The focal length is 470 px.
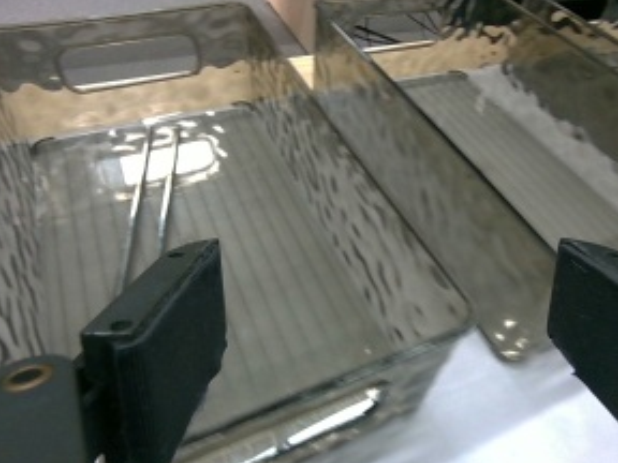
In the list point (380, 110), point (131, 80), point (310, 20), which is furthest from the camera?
point (310, 20)

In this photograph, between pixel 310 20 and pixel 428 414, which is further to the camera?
pixel 310 20

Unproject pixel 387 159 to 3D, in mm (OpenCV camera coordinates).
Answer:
(48, -44, 281)

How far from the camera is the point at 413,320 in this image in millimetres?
198

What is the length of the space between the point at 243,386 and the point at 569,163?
0.912 ft

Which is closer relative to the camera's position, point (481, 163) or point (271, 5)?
point (481, 163)

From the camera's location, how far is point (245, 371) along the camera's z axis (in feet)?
0.707

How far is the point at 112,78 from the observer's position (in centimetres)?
33.1

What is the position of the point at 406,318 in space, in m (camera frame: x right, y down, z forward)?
(0.043, 0.039, 0.203)

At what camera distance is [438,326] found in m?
0.178

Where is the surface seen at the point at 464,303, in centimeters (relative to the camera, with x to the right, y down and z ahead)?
(5.4, 2.5, 15.8)

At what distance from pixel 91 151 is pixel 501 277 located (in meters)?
0.263

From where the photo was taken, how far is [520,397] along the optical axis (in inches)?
8.32

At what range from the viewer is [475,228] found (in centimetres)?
21.4

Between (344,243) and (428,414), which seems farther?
(344,243)

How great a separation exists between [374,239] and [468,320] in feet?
0.236

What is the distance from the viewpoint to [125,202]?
28.5 cm

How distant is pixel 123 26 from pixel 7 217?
13.6 cm

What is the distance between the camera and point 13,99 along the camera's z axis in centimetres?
29.8

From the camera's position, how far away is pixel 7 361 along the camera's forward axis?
0.175 metres

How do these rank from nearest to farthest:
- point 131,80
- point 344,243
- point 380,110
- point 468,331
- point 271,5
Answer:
point 468,331
point 344,243
point 380,110
point 131,80
point 271,5

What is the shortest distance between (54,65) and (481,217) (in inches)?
10.37
